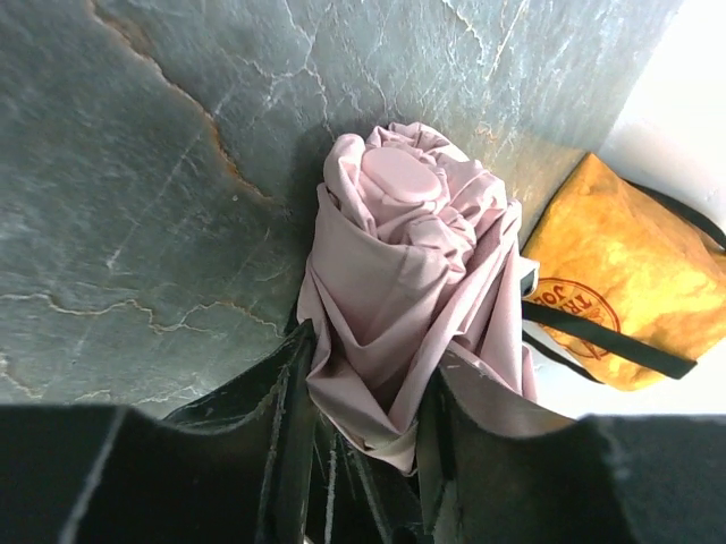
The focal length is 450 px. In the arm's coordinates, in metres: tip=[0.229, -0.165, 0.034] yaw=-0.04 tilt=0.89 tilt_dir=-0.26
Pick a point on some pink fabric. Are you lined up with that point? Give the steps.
Pink fabric: pixel (414, 271)
Where the gripper would land if lowered vertically: (300, 283)
Gap right in the image ≈ 0.003 m
Gap up in the image ≈ 0.050 m
Image right, in the arm's axes = (cos(yaw), sin(yaw)) = (cos(-0.04), sin(-0.04)) = (0.999, -0.040)
Image up, in the arm's axes = (-sin(yaw), cos(yaw)) = (0.040, 0.999)
Move = gap right · image right + gap up · image up = 0.003 · (0.999, -0.040) + 0.050 · (0.040, 0.999) = (0.005, 0.050) m
New position = tip + move = (0.229, -0.165) + (0.005, 0.050) = (0.234, -0.115) m
Length of the move = √(0.005² + 0.050²) = 0.050 m
Lined up (within 0.02 m)? 0.050 ≥ 0.02, so no
